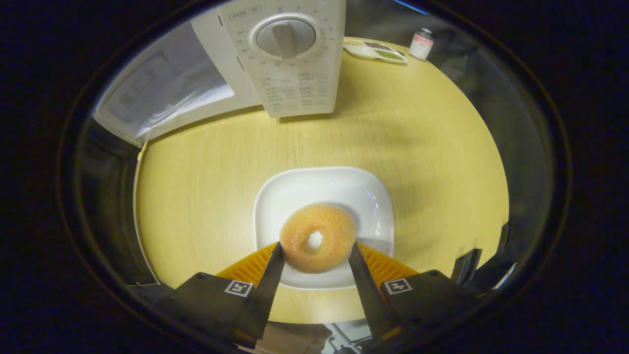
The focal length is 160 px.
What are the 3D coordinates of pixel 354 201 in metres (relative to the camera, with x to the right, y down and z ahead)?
(0.041, 0.024, 0.159)

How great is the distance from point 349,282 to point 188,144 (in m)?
0.319

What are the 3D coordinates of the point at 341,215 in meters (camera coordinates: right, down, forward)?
(0.024, 0.034, 0.136)

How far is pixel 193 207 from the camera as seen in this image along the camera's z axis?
0.542 feet

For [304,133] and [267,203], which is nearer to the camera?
[267,203]

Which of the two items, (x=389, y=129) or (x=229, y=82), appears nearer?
(x=229, y=82)

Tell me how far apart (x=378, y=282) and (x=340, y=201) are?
0.330 feet

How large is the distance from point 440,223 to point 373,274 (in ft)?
0.480

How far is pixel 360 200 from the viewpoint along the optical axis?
0.520 ft

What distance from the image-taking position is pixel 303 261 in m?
0.120

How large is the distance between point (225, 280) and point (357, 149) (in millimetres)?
191

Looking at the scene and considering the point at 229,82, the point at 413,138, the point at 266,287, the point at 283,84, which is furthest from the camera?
the point at 413,138

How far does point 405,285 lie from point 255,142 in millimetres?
216

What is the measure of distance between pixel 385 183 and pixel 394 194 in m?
0.018

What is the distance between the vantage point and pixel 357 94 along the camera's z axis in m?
0.206

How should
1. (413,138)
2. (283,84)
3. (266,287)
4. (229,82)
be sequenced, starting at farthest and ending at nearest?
(413,138), (229,82), (283,84), (266,287)

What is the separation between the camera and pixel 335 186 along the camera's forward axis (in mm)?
163

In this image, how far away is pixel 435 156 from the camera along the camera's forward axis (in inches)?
6.97

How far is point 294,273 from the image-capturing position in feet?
0.467

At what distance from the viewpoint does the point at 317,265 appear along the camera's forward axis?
117 millimetres

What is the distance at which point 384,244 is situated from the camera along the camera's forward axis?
0.143m

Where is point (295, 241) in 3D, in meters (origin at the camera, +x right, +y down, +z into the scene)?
(-0.017, 0.059, 0.127)

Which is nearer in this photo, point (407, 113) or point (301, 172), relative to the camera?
point (301, 172)
